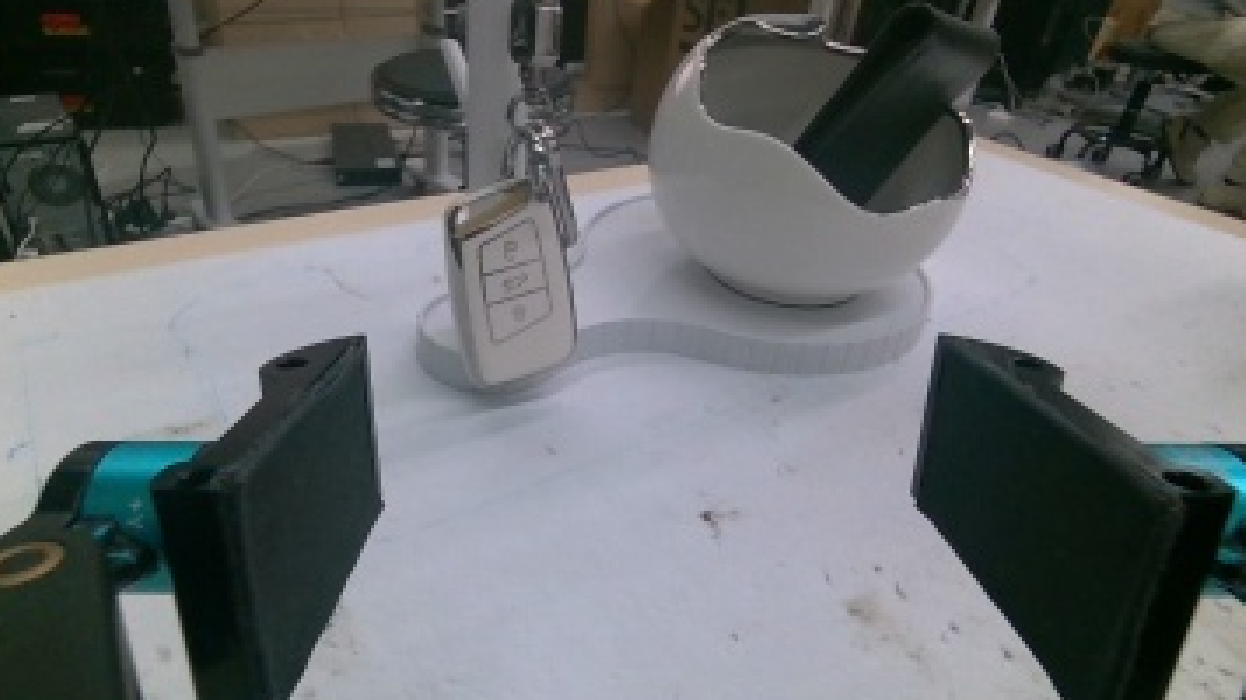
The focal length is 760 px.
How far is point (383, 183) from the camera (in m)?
2.095
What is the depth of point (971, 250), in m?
0.436
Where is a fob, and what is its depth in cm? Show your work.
Location: (505, 250)
Opposite edges: (488, 192), (531, 372)
Size in pixels = √((531 - 488)² + (372 - 192)²) = 185 px
Real size ≈ 6.4 cm
Depth = focal length · real size / size in pixels = 760 · 6.4 / 185 = 26.3 cm
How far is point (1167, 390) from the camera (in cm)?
32.7
